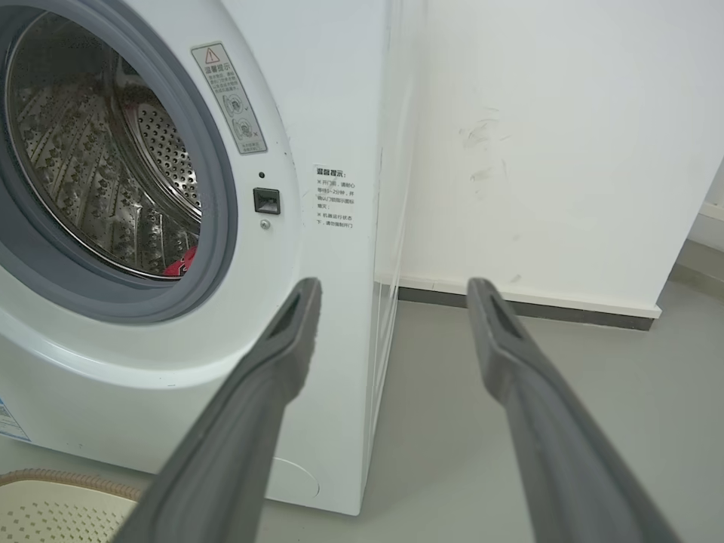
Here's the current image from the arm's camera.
Between point (44, 142) and point (576, 444), the one that comes first in depth is point (576, 444).
The front-to-back separation from point (563, 490) back to point (708, 477) is 52.6 cm.
From point (563, 490) to point (640, 418) it is 86.6 cm.
The distance from the camera to point (712, 222) comes out to 114.0 cm.
